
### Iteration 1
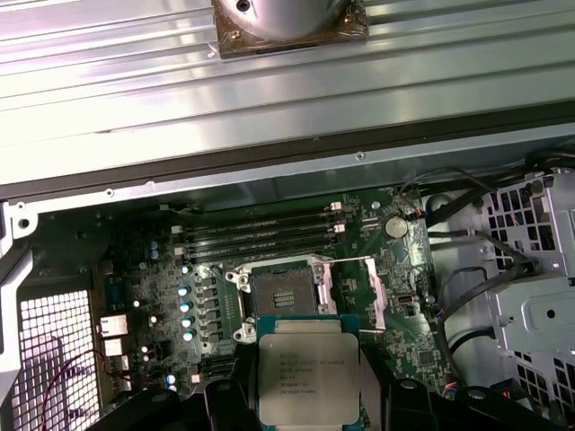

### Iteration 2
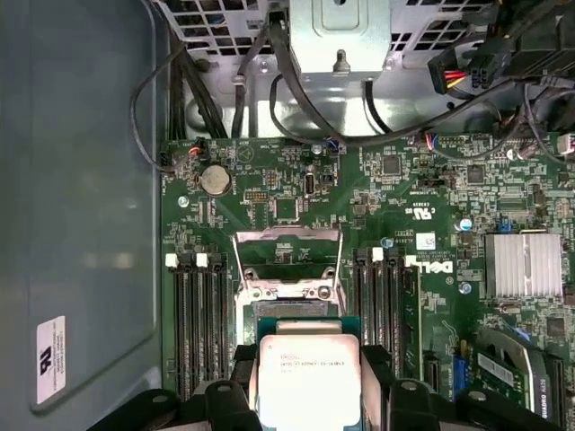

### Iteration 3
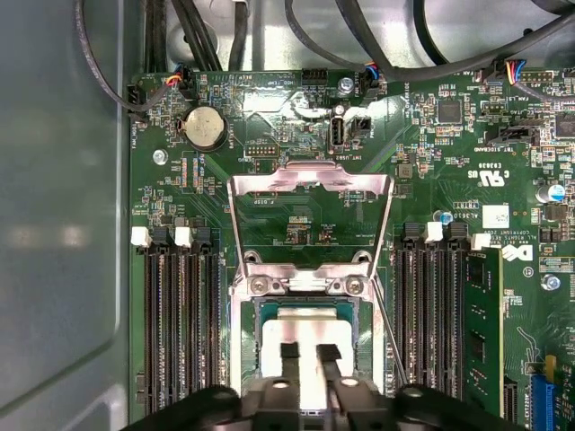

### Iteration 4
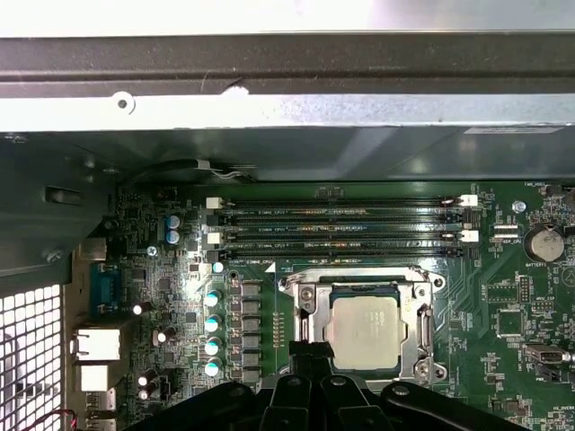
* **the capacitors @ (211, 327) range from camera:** 0.210 meters
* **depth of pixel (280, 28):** 0.070 meters
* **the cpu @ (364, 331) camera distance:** 0.210 meters
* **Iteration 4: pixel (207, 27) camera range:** 0.070 meters
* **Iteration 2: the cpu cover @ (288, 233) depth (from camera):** 0.239 meters
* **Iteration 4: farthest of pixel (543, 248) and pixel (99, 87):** pixel (543, 248)
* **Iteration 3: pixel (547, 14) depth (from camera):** 0.190 meters
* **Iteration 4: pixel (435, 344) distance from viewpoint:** 0.219 meters
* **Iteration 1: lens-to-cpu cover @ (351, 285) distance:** 0.332 meters
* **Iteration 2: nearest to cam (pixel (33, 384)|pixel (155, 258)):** pixel (33, 384)
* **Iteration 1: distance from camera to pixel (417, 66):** 0.372 meters
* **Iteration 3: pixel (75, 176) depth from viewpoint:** 0.143 meters
